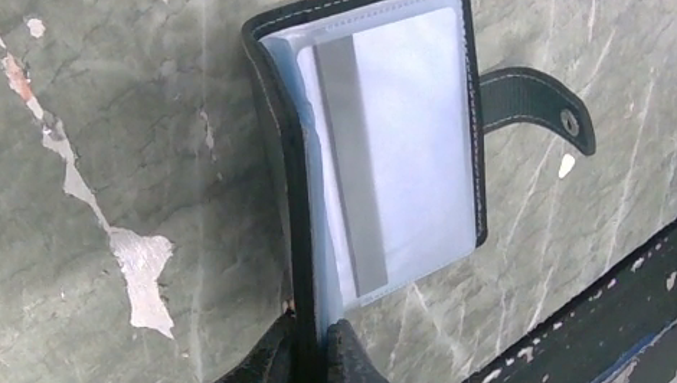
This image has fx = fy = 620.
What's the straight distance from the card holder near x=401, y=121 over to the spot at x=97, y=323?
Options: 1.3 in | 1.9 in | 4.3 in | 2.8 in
4.3 in
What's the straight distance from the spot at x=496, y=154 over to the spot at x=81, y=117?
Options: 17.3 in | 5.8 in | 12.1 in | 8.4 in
5.8 in
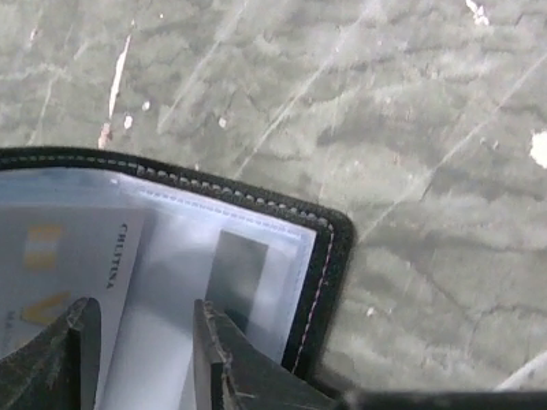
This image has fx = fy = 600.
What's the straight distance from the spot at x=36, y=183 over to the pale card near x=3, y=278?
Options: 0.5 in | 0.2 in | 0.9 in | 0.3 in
0.9 in
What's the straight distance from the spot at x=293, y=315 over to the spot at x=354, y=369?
0.7 in
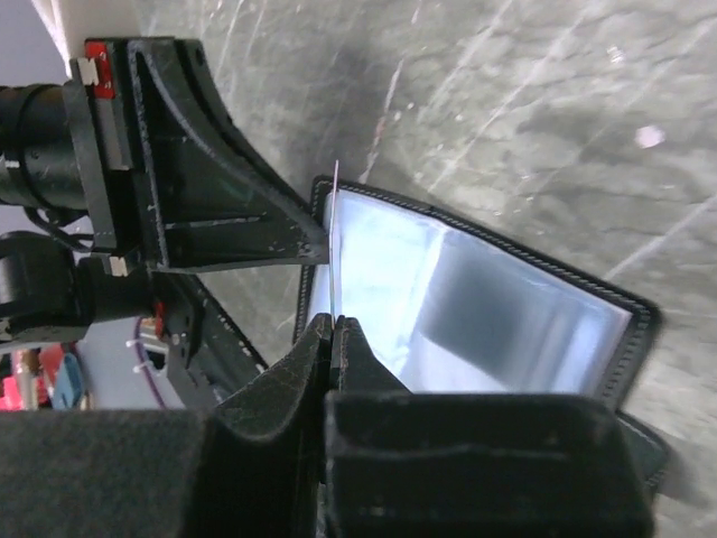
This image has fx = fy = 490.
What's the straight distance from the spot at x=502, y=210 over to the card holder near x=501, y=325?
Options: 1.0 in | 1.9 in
1.9 in
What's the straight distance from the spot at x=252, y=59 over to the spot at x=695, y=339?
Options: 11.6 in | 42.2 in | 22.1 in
11.6 in
